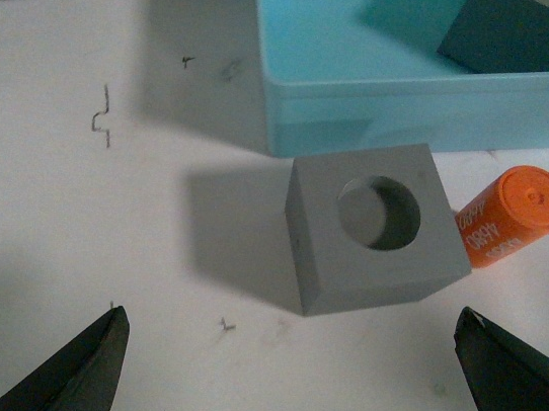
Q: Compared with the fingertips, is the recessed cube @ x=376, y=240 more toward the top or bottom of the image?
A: Top
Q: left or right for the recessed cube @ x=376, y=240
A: Right
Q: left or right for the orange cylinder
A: Right
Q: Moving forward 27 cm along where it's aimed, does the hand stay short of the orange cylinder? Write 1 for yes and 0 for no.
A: 0
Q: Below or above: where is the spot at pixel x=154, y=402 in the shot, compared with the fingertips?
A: Below
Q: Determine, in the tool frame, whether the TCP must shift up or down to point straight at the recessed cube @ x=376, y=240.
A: Down
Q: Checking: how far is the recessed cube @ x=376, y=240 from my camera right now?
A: 25.2 cm
